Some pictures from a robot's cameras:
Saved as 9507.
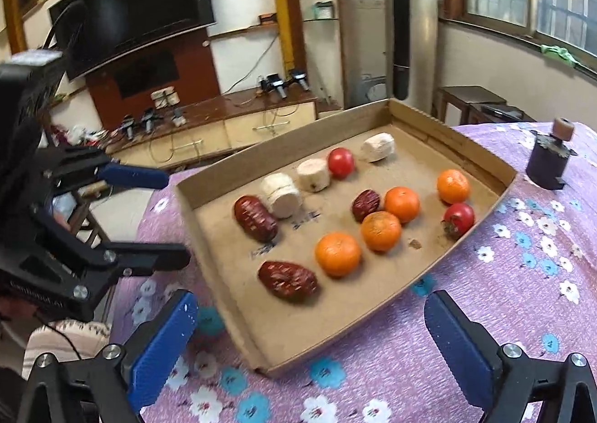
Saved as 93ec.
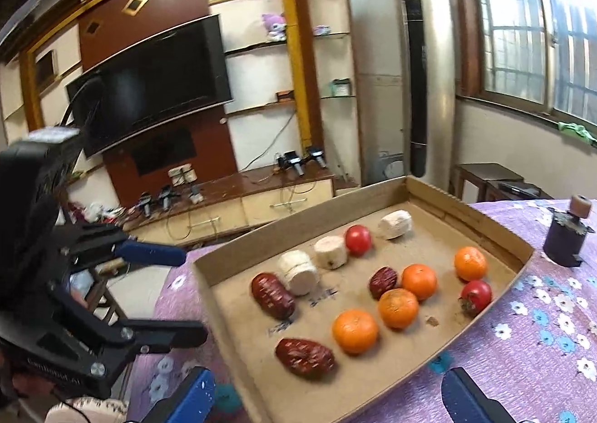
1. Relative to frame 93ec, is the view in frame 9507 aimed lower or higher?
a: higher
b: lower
b
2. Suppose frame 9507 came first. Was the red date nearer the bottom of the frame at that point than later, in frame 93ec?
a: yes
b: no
b
